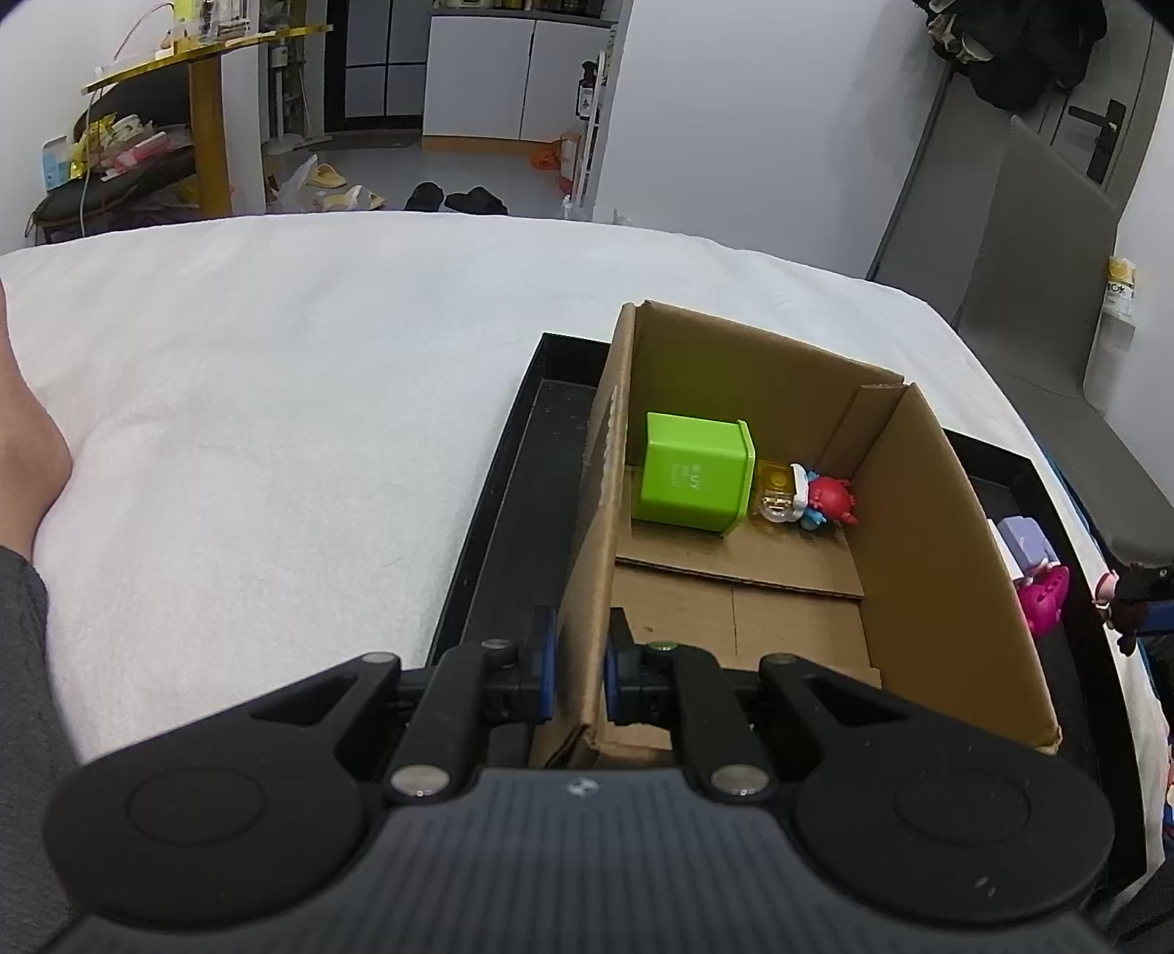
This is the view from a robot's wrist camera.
Q: I want to know how far the black tray @ [514, 470] is from the small yellow toy @ [778, 492]. Tell me briefly.
A: 139 mm or so.
Q: Which is nearest the camera out of the white blanket @ [294, 382] and the green cube @ [694, 470]? Tell me briefly.
A: The green cube, I think.
Q: How much jaw opening does the green cube @ [694, 470] require? Tell me briefly.
A: Maybe 50 mm.
Q: Need depth of the small yellow toy @ [778, 492] from the camera. Tell me briefly.
A: Close to 267 mm.
Q: i need the depth for the black tray @ [514, 470]
Answer in a sentence.
A: I'd estimate 292 mm.
